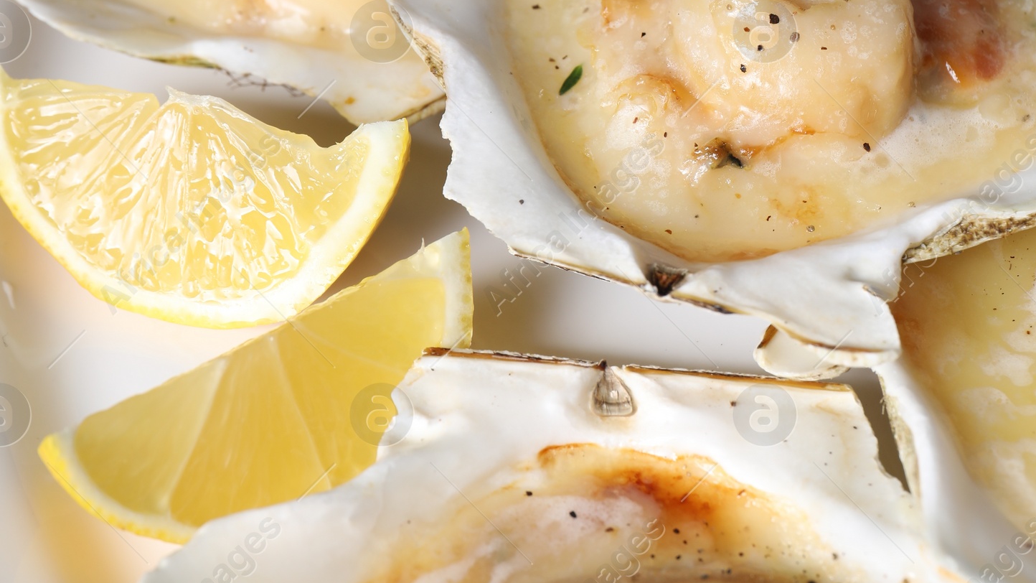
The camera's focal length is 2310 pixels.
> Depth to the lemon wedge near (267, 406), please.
roughly 305 mm
